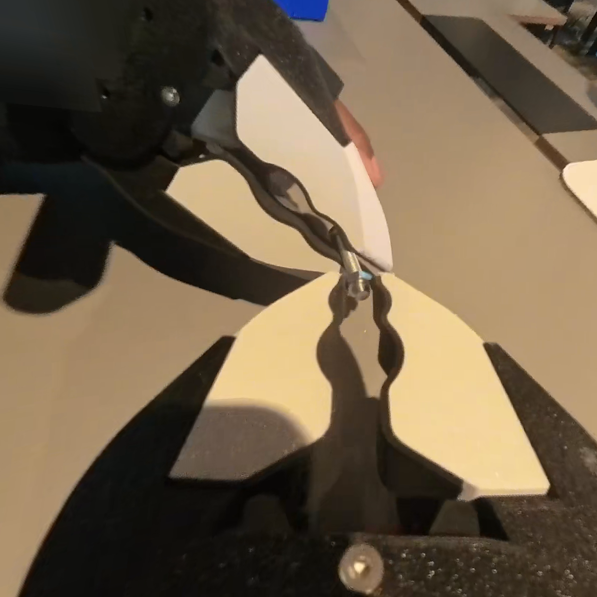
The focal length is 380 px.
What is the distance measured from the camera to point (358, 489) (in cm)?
15.9

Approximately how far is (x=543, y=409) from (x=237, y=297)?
0.543 feet

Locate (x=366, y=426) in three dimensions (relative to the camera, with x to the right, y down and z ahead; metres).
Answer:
(0.033, 0.060, 0.174)

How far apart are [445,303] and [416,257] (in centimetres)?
3.7

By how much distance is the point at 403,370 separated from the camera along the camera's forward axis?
0.080 metres

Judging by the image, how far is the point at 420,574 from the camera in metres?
0.046

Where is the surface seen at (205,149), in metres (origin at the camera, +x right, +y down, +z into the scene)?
(-0.036, -0.061, 0.164)

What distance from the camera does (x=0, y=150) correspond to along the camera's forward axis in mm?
215

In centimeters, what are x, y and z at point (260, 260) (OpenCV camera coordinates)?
(-1.4, -1.6, 16.5)

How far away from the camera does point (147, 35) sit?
13.5 cm

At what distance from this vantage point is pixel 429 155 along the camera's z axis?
0.985 ft

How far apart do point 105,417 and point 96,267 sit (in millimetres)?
82

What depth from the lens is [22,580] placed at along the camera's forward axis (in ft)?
0.470

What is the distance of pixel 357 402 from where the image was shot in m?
0.181

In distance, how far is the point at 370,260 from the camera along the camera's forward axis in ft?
0.521
